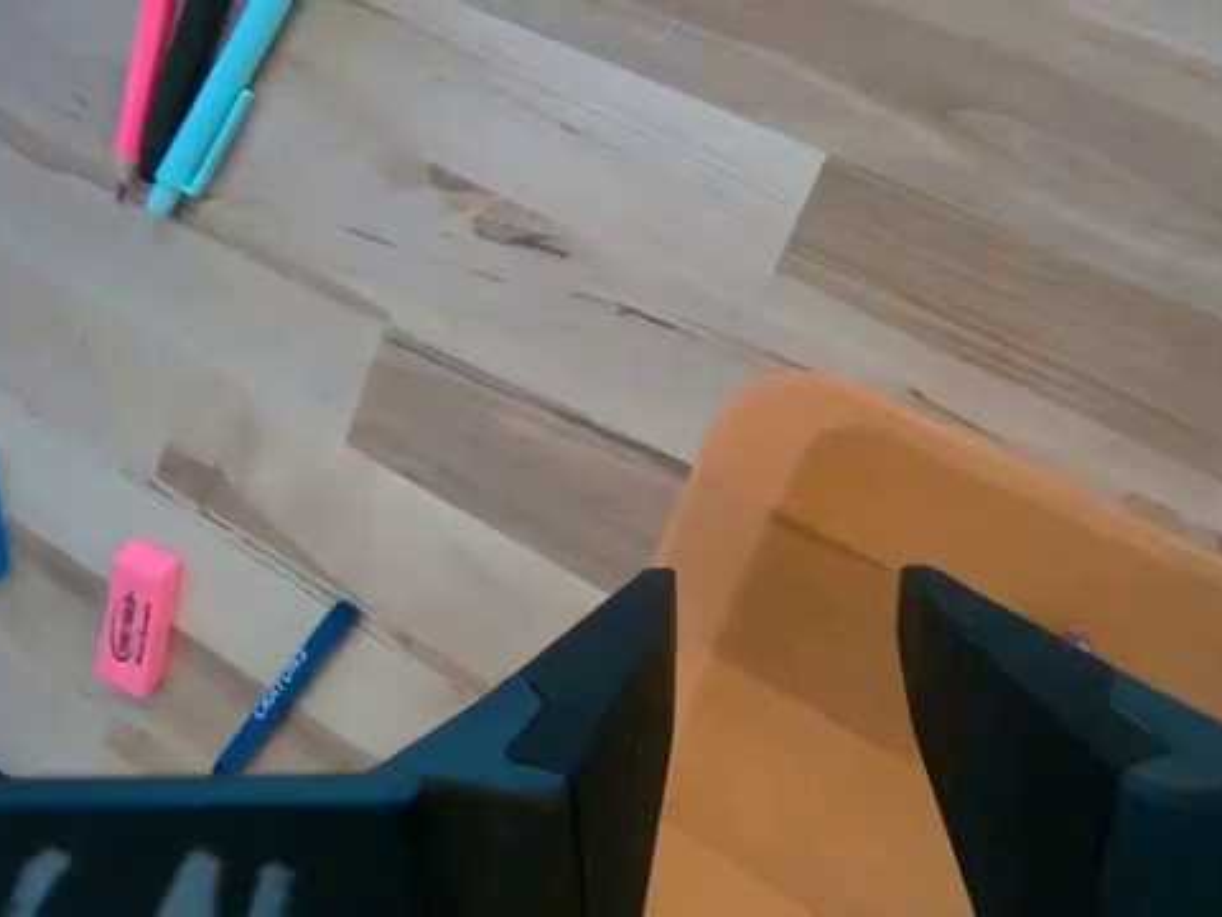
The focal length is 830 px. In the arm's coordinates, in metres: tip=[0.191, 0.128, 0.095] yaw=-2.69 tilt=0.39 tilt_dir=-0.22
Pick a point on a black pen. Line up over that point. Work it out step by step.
Black pen: at (197, 54)
Where the gripper would land: (894, 488)
Gap right in the image ≈ -0.216 m
Gap up in the image ≈ 0.128 m
Image right, in the arm's axes = (cos(yaw), sin(yaw)) = (cos(-2.69), sin(-2.69)) = (-0.900, -0.436)
Image up, in the arm's axes = (-sin(yaw), cos(yaw)) = (0.436, -0.900)
Move = gap right × image right + gap up × image up = -0.216 × (-0.900, -0.436) + 0.128 × (0.436, -0.900) = (0.250, -0.021) m
Target = tip + move = (0.191, 0.128) + (0.250, -0.021) = (0.441, 0.107) m
Distance to move = √(0.250² + (-0.021)²) = 0.251 m
Already lined up (within 0.02 m)? 0.251 ≥ 0.02, so no
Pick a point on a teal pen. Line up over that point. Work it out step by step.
Teal pen: at (197, 154)
Where the gripper would land: (894, 488)
Gap right in the image ≈ -0.216 m
Gap up in the image ≈ 0.097 m
Image right, in the arm's axes = (cos(yaw), sin(yaw)) = (cos(-2.69), sin(-2.69)) = (-0.900, -0.436)
Image up, in the arm's axes = (-sin(yaw), cos(yaw)) = (0.436, -0.900)
Move = gap right × image right + gap up × image up = -0.216 × (-0.900, -0.436) + 0.097 × (0.436, -0.900) = (0.237, 0.007) m
Target = tip + move = (0.191, 0.128) + (0.237, 0.007) = (0.428, 0.135) m
Distance to move = √(0.237² + 0.007²) = 0.237 m
Already lined up (within 0.02 m)? 0.237 ≥ 0.02, so no
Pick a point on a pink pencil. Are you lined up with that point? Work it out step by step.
Pink pencil: at (146, 77)
Where the gripper would land: (894, 488)
Gap right in the image ≈ -0.235 m
Gap up in the image ≈ 0.122 m
Image right, in the arm's axes = (cos(yaw), sin(yaw)) = (cos(-2.69), sin(-2.69)) = (-0.900, -0.436)
Image up, in the arm's axes = (-sin(yaw), cos(yaw)) = (0.436, -0.900)
Move = gap right × image right + gap up × image up = -0.235 × (-0.900, -0.436) + 0.122 × (0.436, -0.900) = (0.265, -0.007) m
Target = tip + move = (0.191, 0.128) + (0.265, -0.007) = (0.456, 0.121) m
Distance to move = √(0.265² + (-0.007)²) = 0.265 m
Lined up (within 0.02 m)? 0.265 ≥ 0.02, so no
